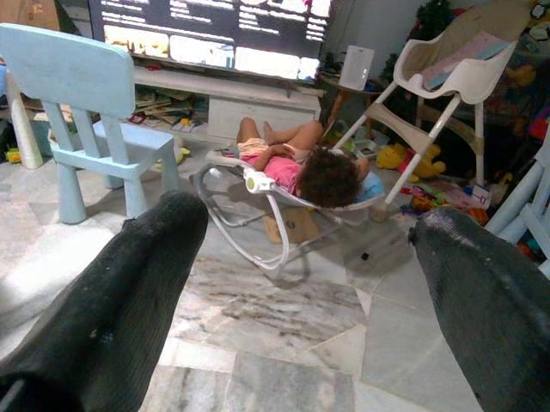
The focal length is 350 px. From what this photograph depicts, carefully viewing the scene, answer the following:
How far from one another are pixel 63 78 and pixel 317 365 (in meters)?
0.974

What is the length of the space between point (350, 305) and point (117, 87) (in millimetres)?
884

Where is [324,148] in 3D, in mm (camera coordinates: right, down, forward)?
(142, -150, 980)

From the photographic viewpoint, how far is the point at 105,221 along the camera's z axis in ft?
4.034

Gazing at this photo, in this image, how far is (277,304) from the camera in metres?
1.038

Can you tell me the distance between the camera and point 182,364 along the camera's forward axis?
85.5 cm

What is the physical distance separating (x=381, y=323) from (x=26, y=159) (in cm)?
146.4

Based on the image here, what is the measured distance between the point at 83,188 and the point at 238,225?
631mm

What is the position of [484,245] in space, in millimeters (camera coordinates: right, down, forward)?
(46, 9, 76)

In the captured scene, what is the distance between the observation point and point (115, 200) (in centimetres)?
133.6

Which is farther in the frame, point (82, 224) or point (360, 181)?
point (82, 224)

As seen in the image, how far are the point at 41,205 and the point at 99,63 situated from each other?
27.03 inches

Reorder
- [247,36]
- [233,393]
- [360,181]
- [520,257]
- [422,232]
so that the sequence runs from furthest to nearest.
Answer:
[247,36] → [360,181] → [233,393] → [422,232] → [520,257]

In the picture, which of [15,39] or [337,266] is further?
[337,266]

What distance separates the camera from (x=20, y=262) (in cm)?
104.2

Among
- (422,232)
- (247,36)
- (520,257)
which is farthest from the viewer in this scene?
(247,36)

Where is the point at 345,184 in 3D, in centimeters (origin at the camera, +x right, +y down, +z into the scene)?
(19.4, -4.9, 93.8)

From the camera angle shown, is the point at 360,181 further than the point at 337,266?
No

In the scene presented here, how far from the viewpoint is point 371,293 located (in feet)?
3.679

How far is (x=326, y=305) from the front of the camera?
1058 mm

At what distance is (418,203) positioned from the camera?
154.4cm

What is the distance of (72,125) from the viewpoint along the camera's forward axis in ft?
4.727

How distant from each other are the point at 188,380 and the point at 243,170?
1.952 ft
